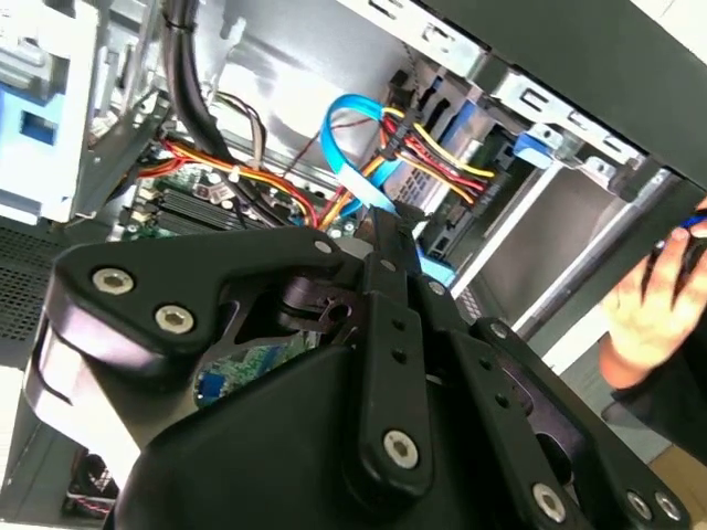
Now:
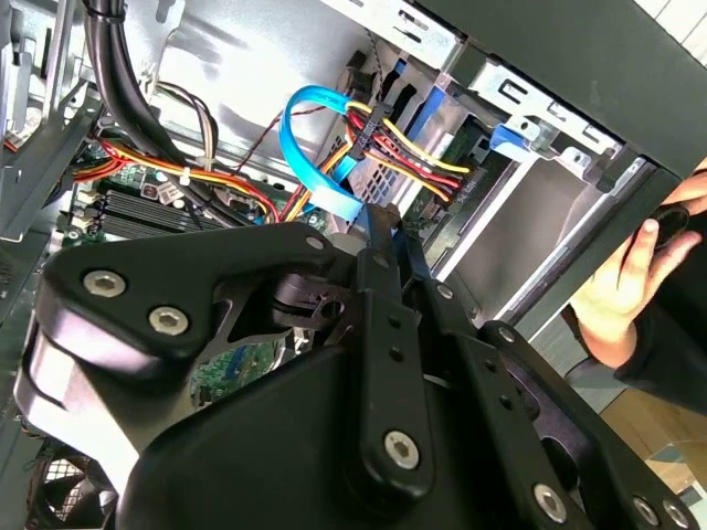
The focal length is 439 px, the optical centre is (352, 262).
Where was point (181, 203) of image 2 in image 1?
[229, 204]
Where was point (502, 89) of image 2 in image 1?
[523, 98]
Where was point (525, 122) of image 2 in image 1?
[547, 130]
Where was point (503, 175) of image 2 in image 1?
[527, 181]
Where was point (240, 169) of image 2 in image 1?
[285, 176]
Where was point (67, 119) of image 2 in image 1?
[137, 124]
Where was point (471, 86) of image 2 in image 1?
[494, 94]
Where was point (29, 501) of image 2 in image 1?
[73, 470]
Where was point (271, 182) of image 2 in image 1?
[312, 190]
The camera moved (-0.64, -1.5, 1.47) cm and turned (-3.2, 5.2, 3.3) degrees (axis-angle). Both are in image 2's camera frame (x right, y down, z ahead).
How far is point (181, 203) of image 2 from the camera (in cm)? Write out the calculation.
In image 1: (229, 204)
Lens distortion: small
Corrected for the turn = (229, 204) rotated by (3.2, -5.2, -3.3) degrees = (179, 185)
Parallax in y = 185 - 203 = -18 px
Pixels from centre = 185 - 262 = -77 px
Depth = (focal length * move down - pixels from centre * move ahead) / parallax = (439 * (-1.5) - (-77) * 1.47) / (-18) = (-658.5 - (-113.19)) / (-18) = -545.31 / (-18) = 30.3 cm
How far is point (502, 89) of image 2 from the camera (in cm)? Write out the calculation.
In image 1: (523, 98)
Lens distortion: small
Corrected for the turn = (523, 98) rotated by (3.2, -5.2, -3.3) degrees = (472, 66)
Parallax in x = 472 - 502 = -30 px
Pixels from centre = 472 - 352 = 120 px
Depth = (focal length * move right - pixels from centre * move ahead) / parallax = (439 * (-0.64) - 120 * 1.47) / (-30) = (-280.96 - 176.4) / (-30) = -457.36 / (-30) = 15.2 cm
